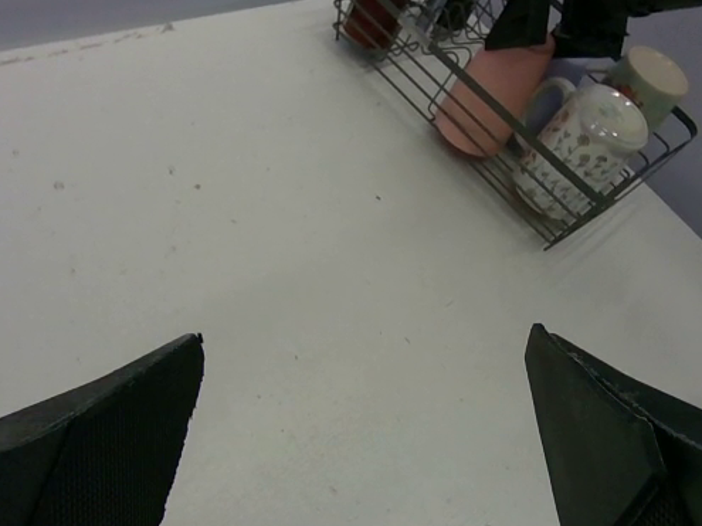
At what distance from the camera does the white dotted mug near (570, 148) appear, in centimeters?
52.7 centimeters
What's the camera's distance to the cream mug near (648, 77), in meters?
0.533 meters
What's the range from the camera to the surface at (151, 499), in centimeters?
12.1 centimeters
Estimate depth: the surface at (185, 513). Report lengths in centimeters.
36.2 centimeters
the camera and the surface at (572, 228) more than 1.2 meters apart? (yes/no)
No
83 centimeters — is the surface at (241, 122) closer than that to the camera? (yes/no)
Yes
